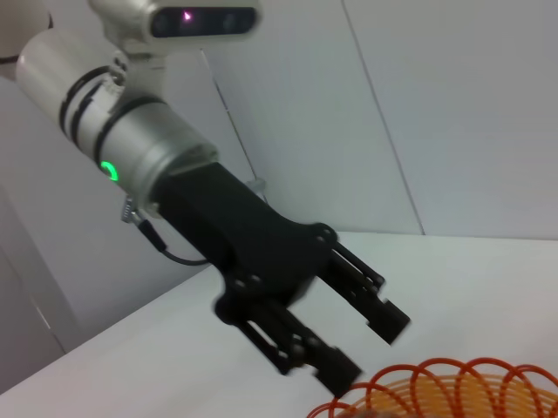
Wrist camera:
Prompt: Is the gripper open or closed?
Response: The gripper is open.

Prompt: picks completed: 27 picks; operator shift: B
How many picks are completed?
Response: 27 picks

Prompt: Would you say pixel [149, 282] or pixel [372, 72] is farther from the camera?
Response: In terms of distance to the camera, between pixel [149, 282] and pixel [372, 72] the larger belongs to pixel [149, 282].

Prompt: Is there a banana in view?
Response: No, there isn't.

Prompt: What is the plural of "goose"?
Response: Geese

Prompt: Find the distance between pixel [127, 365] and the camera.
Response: The image puts pixel [127, 365] at a depth of 70.6 cm.

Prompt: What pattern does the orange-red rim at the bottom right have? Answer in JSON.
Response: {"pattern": "overlapping loops"}

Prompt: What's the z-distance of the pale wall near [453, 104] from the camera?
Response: In camera coordinates, the pale wall near [453, 104] has a depth of 56.8 cm.

